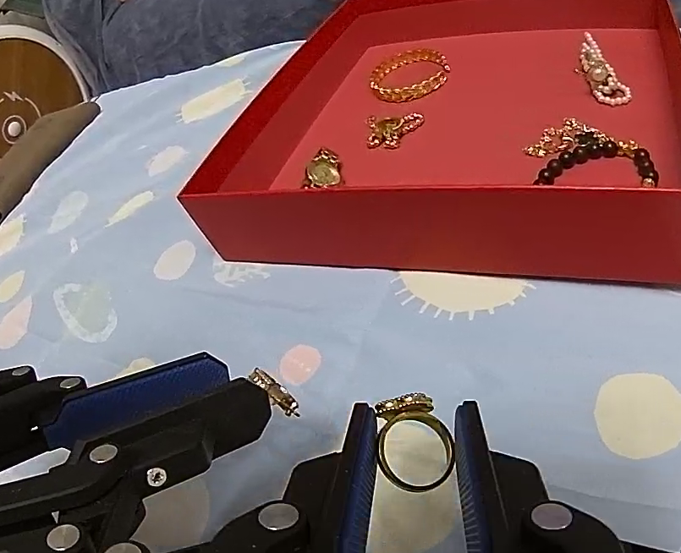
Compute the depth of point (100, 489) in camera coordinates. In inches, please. 3.7 inches
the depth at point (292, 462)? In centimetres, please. 19.2 centimetres
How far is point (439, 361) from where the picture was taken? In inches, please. 7.8 inches
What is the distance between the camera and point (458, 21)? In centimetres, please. 35.8 centimetres
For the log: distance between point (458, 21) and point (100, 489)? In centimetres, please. 38.1 centimetres
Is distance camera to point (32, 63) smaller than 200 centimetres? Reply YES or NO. YES
